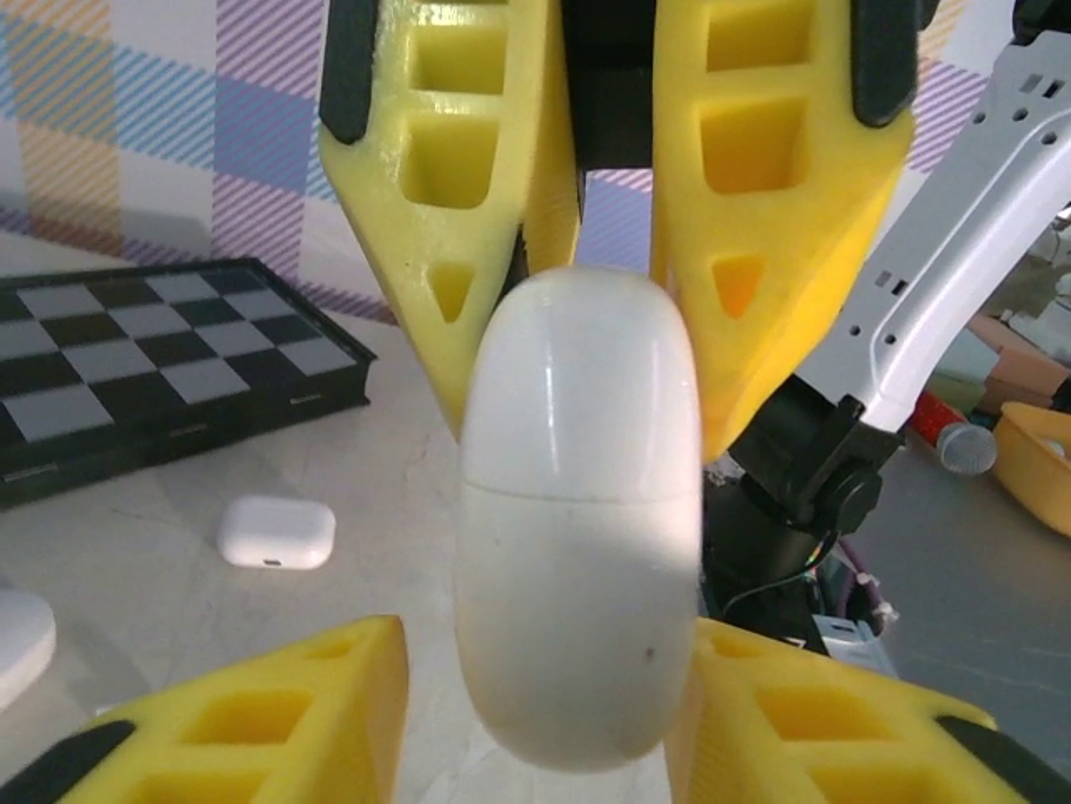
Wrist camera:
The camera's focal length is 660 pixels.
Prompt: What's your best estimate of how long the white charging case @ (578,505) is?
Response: ~5.1 centimeters

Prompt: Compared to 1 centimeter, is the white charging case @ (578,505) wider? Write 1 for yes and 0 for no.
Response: 1

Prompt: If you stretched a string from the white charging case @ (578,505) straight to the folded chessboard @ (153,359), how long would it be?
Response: ~42.5 centimeters

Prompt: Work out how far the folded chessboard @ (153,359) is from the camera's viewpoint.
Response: ~41.1 centimeters

